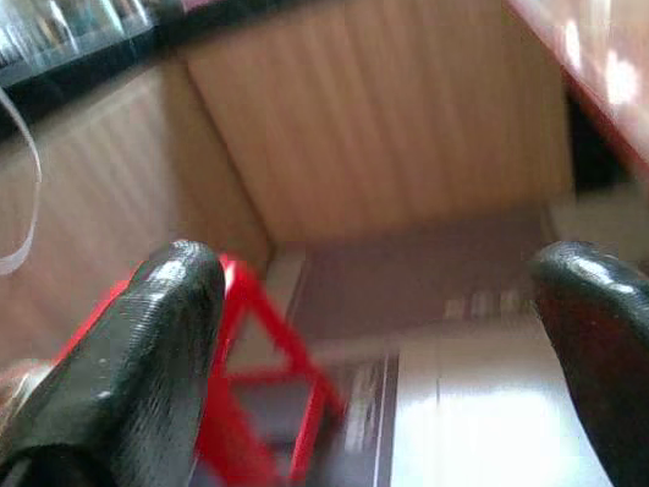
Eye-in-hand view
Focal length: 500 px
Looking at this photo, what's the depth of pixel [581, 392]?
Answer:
3.3 inches
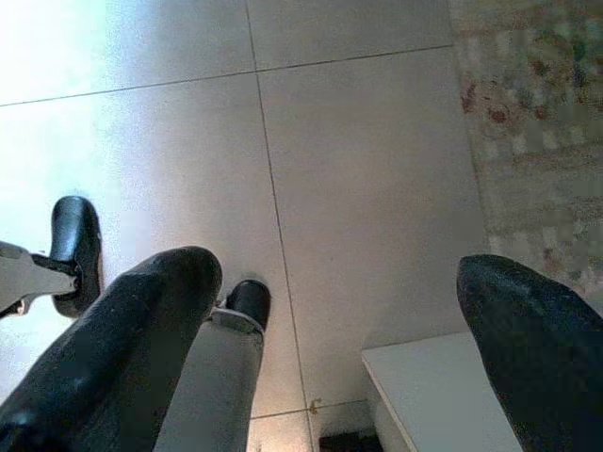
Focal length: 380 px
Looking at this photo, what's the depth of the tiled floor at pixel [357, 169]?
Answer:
25.0 inches
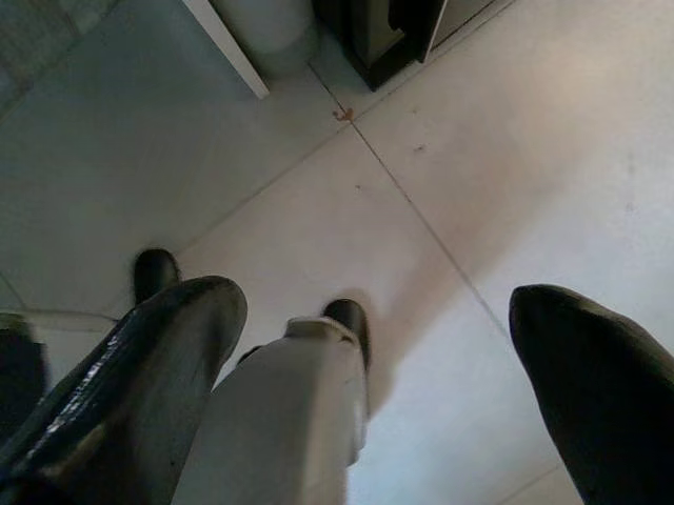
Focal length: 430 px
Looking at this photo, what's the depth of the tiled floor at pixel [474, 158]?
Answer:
23.9 inches
